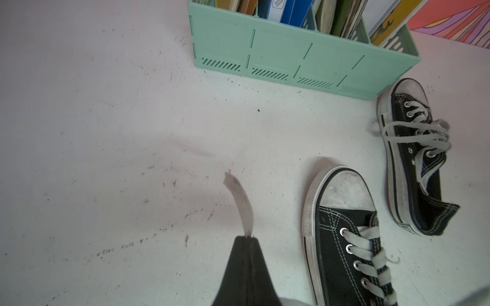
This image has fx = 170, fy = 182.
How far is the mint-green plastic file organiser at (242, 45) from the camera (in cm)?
24.5
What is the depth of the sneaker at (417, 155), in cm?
25.6
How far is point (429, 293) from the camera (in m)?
0.218
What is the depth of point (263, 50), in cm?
24.2
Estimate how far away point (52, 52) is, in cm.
24.4
